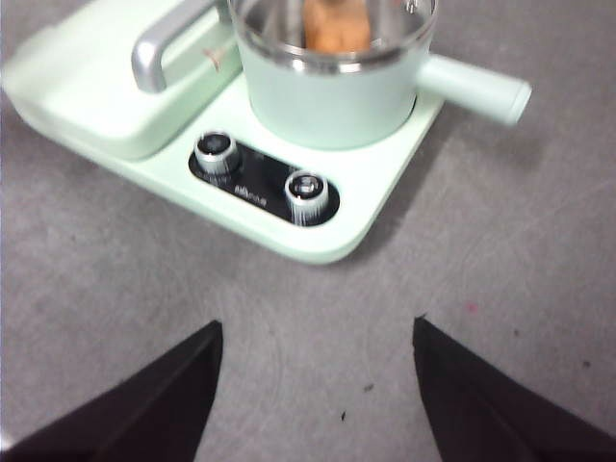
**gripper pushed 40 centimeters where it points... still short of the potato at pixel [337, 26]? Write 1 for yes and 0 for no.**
0

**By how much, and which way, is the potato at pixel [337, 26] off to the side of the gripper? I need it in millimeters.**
Maybe 16 millimeters to the right.

